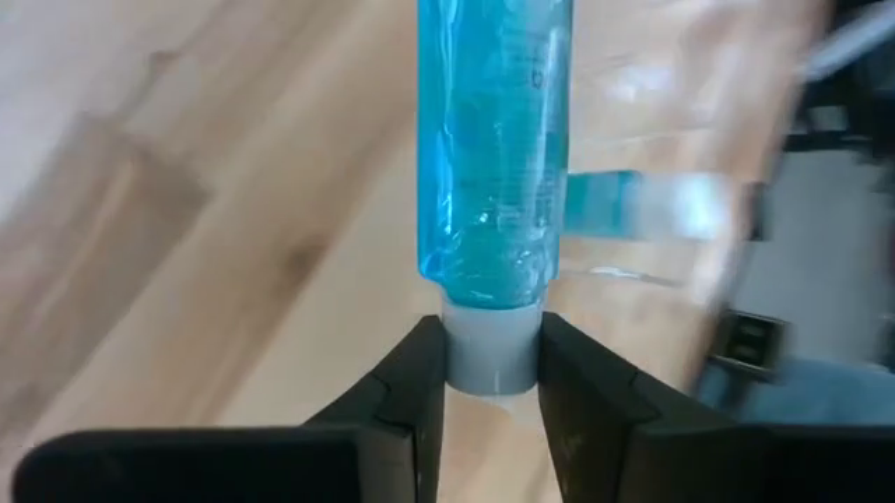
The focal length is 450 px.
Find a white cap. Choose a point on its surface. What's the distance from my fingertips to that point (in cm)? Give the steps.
Where the fingertips would meet: pixel (492, 334), depth ≈ 11.0 cm
White cap: pixel (492, 336), depth ≈ 9.4 cm
Ahead = object depth - fingertip depth = 9.4 - 11.0 = -1.6 cm
Right of the fingertips ≈ -0.1 cm
Down from the fingertips ≈ -0.2 cm
Straight-line distance = √(ahead² + right² + down²) = √((-1.6)² + (-0.1)² + (-0.2)²) = 1.6 cm
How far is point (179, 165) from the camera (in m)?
0.144
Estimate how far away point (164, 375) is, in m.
0.146
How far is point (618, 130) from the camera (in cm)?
29.0
